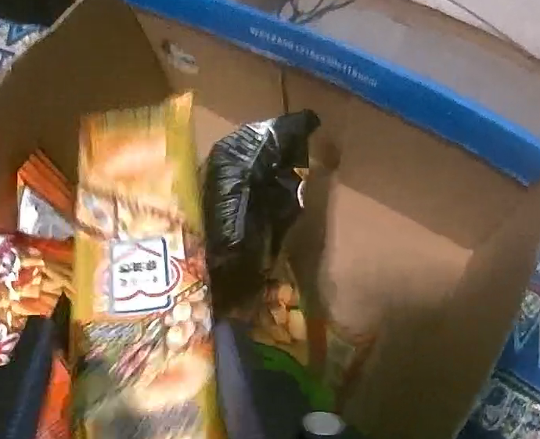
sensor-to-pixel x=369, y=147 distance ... 23.5 cm
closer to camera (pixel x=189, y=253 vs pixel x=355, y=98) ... pixel x=189, y=253
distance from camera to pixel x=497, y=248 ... 20.4 cm
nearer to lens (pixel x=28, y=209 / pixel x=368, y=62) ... pixel x=368, y=62
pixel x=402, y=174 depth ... 23.6 cm
